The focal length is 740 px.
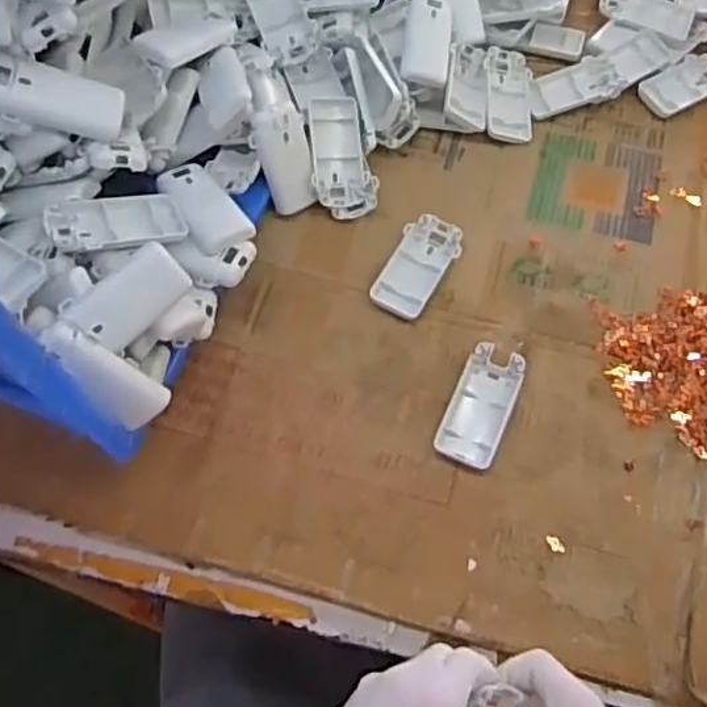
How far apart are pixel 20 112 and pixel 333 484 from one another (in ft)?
1.147

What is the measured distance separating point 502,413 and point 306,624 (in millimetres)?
204

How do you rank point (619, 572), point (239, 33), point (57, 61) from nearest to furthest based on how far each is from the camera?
point (619, 572) → point (57, 61) → point (239, 33)

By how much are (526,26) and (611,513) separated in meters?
0.458

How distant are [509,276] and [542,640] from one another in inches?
10.87

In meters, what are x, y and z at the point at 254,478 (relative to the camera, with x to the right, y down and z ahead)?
(-0.072, 0.091, 0.579)

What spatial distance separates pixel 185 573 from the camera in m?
0.560

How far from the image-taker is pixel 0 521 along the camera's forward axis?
0.575m

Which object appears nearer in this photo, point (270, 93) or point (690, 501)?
point (690, 501)

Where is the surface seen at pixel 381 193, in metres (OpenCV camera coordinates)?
(0.026, -0.144, 0.653)

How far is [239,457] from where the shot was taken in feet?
1.919

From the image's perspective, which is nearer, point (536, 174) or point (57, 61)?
point (57, 61)

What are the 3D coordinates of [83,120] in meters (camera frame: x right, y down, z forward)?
(-0.198, -0.174, 0.551)

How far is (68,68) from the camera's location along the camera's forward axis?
57.4 centimetres

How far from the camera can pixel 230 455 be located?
586 millimetres

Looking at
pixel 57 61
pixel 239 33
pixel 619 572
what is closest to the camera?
pixel 619 572

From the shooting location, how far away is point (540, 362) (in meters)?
0.590

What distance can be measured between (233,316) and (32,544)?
0.701 ft

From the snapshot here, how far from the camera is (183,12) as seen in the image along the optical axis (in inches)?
25.04

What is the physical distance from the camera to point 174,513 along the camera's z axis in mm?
573

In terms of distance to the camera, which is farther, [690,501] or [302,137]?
[302,137]

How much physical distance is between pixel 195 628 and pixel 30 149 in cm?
41.1

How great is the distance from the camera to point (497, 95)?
664 millimetres
